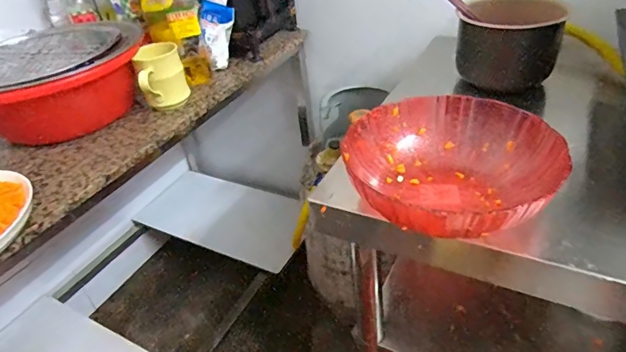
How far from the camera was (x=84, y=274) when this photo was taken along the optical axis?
4.380ft

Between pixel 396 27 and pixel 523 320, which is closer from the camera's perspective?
pixel 523 320

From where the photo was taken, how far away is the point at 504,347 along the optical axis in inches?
29.23

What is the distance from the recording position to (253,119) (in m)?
1.567

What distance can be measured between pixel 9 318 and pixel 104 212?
1.290 feet

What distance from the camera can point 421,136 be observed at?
1.914 feet

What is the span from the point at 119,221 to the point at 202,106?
0.821 metres

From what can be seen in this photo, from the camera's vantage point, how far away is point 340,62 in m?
1.231

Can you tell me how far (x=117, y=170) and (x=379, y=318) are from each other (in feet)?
1.602

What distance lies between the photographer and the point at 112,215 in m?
1.437

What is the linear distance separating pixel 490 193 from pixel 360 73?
0.800m

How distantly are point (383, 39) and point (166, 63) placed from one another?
650 millimetres

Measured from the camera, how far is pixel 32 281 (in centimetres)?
122.3

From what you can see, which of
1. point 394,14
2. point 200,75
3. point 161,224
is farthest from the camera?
point 161,224

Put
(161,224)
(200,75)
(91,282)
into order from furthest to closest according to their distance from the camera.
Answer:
(161,224) → (91,282) → (200,75)

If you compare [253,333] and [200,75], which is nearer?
[200,75]

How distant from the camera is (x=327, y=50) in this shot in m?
1.215

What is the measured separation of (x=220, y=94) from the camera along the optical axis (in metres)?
0.852

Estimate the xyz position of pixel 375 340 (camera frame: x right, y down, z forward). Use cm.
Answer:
(10.6, 27.8, 71.9)

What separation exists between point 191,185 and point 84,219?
40.1cm

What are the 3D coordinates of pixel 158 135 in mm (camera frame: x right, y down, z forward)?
(-268, -70, 737)

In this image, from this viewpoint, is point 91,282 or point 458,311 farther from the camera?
point 91,282

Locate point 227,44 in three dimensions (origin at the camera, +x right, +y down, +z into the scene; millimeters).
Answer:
(-186, -288, 928)
